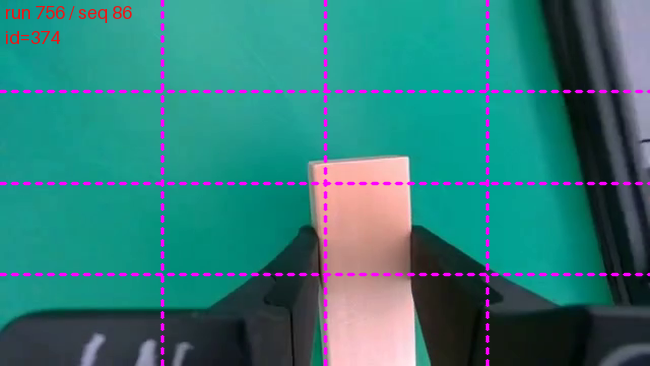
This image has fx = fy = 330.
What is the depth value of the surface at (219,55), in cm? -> about 13.5 centimeters
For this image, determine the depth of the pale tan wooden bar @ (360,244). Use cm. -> about 9.7 centimeters
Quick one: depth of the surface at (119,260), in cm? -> about 13.2 centimeters
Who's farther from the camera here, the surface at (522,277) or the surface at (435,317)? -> the surface at (522,277)
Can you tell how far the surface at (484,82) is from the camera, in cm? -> about 15.6 centimeters
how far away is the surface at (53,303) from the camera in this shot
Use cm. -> about 12.8 centimeters
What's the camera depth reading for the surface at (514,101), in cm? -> about 15.9 centimeters
